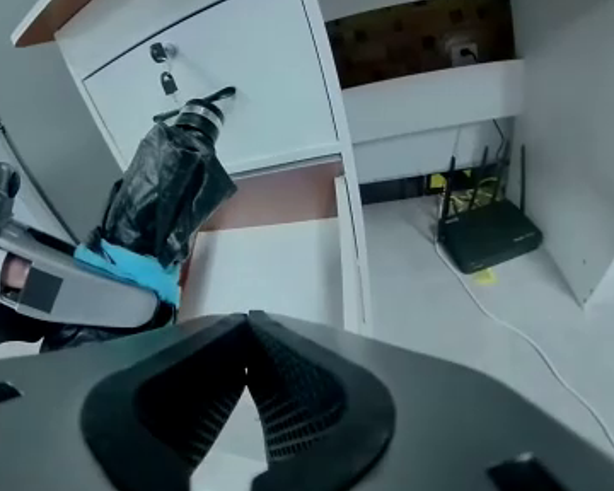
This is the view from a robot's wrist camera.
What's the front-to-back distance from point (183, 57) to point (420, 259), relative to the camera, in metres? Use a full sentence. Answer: Point (420, 259) sits deeper in the scene than point (183, 57), by 0.505 m.
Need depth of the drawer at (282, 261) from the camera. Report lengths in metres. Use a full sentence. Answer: From where the picture was taken, the drawer at (282, 261) is about 0.394 m away.
